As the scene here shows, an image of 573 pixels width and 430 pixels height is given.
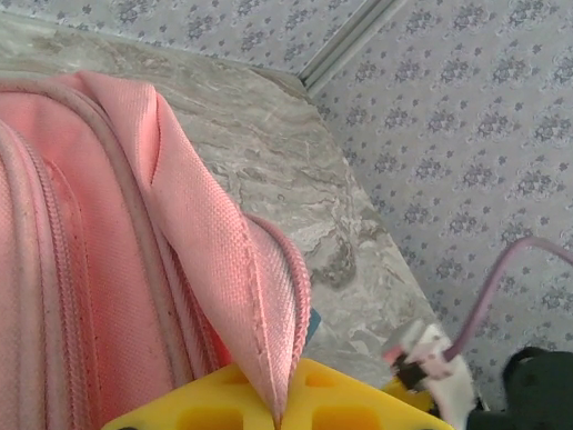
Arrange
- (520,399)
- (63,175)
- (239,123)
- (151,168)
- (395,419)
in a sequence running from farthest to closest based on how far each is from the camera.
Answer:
(239,123), (520,399), (63,175), (151,168), (395,419)

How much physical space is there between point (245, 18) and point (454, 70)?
36.7 cm

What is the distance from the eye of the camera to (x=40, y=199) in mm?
118

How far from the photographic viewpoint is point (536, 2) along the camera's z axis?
2.215 feet

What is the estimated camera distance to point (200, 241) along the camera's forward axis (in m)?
0.085

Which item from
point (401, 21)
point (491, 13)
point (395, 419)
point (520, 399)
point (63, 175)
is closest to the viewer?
point (395, 419)

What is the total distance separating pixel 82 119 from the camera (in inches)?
4.95

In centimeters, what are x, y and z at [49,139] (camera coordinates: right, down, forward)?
(-7.2, -2.3, 12.9)

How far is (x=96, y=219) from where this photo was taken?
119mm

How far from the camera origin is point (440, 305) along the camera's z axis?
0.814 meters

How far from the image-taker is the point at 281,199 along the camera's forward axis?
2.098ft

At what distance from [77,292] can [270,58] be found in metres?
0.790

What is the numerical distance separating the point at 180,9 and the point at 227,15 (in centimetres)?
8.3

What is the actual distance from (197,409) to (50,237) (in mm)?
72

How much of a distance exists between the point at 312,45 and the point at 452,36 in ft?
0.844

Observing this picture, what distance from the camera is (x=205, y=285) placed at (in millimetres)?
82

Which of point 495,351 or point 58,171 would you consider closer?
point 58,171

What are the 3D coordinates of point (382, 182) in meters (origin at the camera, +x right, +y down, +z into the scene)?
(0.189, -0.063, 0.870)

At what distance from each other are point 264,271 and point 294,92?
2.624 feet

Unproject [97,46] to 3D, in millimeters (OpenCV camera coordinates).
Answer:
(-246, -219, 556)

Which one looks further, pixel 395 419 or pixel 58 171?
pixel 58 171

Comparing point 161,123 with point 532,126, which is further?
point 532,126

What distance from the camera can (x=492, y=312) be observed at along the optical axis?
2.483ft
